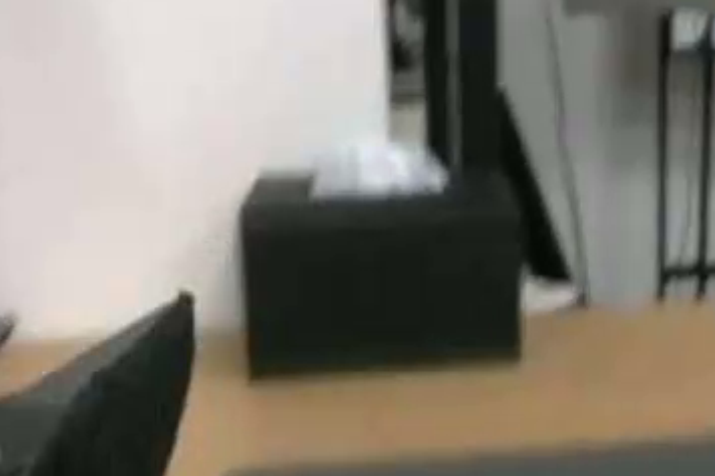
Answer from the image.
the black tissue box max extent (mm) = 195
